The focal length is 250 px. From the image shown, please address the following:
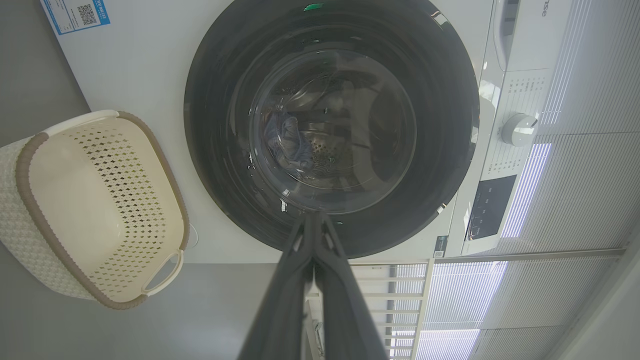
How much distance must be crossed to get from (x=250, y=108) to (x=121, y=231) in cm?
39.8

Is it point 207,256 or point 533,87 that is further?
point 207,256

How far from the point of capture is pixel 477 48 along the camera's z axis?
14.15 inches

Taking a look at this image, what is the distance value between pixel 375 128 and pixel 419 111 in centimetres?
8.0

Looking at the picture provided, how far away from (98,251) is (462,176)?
0.70 m

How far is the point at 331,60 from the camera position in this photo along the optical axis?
0.39 metres

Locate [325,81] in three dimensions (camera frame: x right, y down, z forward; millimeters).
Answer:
(6, -195, 421)

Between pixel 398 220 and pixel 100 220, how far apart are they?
1.956 ft

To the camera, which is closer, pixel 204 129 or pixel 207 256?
pixel 204 129

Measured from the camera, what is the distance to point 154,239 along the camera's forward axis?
0.51 meters

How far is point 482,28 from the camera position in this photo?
1.134ft

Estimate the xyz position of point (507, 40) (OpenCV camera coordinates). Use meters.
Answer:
(0.280, -0.231, 0.351)

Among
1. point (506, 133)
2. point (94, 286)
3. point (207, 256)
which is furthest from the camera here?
point (207, 256)

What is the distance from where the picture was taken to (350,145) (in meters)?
0.47

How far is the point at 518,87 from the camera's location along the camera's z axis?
38.2cm

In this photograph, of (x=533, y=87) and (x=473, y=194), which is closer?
(x=533, y=87)

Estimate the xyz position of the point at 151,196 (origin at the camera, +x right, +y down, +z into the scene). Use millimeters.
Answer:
(-357, 9, 498)

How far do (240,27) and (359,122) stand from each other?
0.24 meters

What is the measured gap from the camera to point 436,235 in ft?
1.73

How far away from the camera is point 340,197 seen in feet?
1.64

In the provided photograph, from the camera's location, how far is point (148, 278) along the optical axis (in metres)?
0.43

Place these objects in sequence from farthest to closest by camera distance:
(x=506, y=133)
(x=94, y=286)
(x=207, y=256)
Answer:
(x=207, y=256), (x=506, y=133), (x=94, y=286)

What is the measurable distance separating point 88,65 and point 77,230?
0.30 meters
